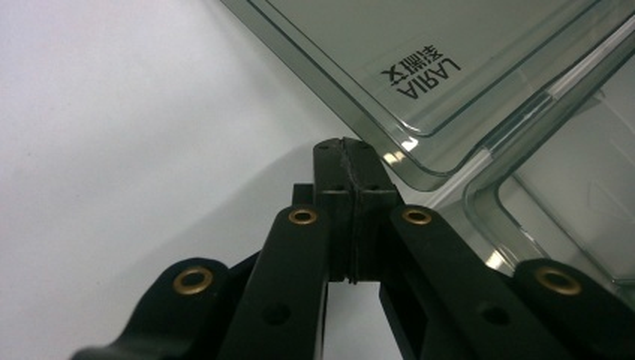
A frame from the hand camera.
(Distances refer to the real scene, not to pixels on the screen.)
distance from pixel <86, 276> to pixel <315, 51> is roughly 10.7 cm
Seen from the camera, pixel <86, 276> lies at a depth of 9.2 cm.
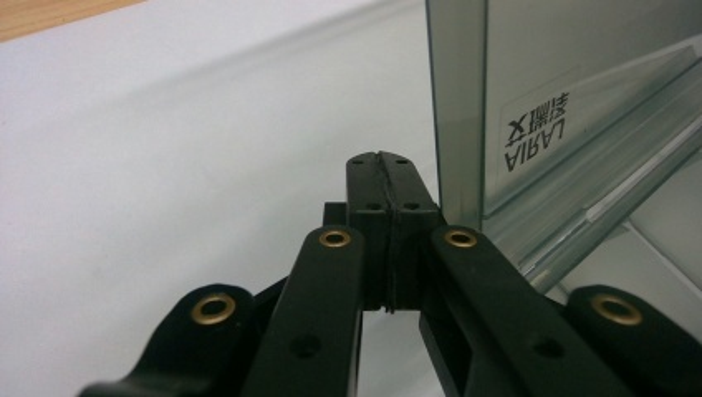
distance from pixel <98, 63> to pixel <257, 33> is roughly 7.4 cm
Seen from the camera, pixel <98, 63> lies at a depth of 16.3 cm.
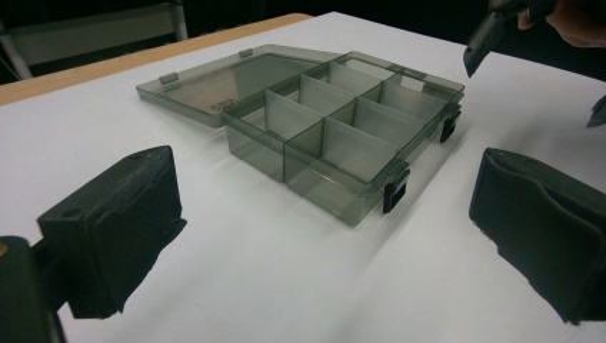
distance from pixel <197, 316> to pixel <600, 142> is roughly 40.3 cm
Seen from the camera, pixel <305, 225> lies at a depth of 21.1 cm.
